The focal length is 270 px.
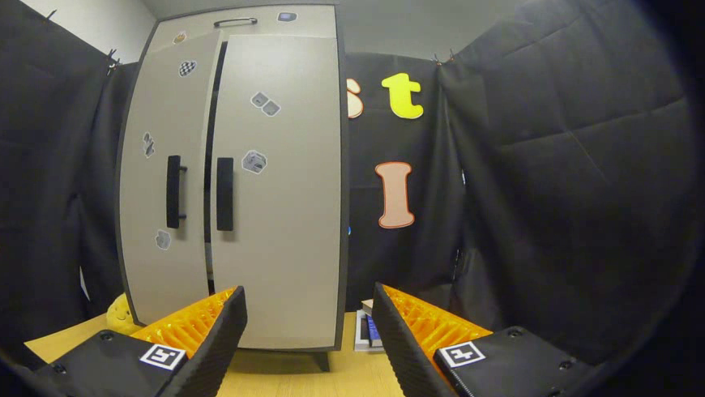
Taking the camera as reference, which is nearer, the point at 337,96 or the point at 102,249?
the point at 337,96

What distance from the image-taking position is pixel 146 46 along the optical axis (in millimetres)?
400

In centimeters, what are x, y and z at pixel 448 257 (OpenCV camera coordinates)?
(43.6, 29.8, 107.8)

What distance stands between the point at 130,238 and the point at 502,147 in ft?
3.697

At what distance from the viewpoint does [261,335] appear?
424 mm

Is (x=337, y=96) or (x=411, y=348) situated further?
(x=337, y=96)

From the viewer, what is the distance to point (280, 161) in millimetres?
424

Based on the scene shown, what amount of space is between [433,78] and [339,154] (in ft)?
3.302

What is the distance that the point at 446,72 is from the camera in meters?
1.099

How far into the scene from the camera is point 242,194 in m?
0.395

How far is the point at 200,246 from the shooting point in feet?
1.218

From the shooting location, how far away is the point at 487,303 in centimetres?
89.9

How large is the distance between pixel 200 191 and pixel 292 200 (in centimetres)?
15.9

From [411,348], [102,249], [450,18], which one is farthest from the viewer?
[450,18]

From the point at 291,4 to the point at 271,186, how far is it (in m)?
0.569

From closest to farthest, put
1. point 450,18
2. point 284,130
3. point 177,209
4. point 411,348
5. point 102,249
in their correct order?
point 411,348 → point 177,209 → point 284,130 → point 102,249 → point 450,18

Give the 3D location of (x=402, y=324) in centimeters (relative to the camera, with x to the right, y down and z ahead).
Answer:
(2.6, 6.7, 10.8)

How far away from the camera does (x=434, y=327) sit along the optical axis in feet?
0.334

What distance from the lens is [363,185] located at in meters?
1.044

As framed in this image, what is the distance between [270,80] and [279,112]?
73 mm

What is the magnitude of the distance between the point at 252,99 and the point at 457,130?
956mm

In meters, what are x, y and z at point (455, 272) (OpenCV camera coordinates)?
(0.479, 0.384, 1.079)

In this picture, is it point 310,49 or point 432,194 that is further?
point 432,194
